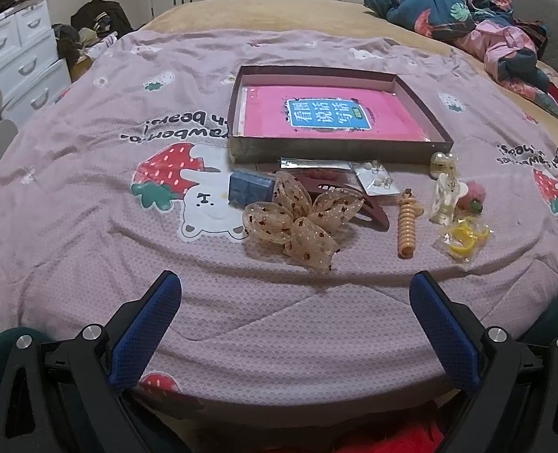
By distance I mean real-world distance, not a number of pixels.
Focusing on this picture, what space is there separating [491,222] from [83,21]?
2502 mm

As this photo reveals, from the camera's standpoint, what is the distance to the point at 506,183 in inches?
12.47

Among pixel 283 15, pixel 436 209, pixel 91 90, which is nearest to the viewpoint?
pixel 436 209

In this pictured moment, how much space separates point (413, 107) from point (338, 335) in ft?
1.31

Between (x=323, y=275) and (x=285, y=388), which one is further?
(x=323, y=275)

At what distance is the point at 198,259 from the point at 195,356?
0.09m

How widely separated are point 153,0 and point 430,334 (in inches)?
145.35

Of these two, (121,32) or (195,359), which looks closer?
(195,359)

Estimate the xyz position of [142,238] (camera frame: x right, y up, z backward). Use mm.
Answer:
(-133, -15, -251)

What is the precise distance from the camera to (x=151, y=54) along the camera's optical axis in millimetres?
540

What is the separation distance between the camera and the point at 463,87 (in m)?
0.50

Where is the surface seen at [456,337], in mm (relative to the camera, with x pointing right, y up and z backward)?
(54, -36, -69)

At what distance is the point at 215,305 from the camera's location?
220 millimetres

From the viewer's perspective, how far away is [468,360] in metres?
0.06

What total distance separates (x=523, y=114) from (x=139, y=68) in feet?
3.03

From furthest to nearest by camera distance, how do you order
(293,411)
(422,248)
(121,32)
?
(121,32)
(422,248)
(293,411)

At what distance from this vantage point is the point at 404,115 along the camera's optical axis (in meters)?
0.42

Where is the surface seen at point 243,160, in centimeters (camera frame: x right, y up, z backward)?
(-4.3, 7.9, -32.7)

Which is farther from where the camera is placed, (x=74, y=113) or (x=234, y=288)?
(x=74, y=113)

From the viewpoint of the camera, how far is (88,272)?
22.5cm

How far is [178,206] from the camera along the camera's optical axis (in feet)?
0.91

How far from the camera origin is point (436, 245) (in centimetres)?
26.0

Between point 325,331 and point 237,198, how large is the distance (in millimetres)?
152
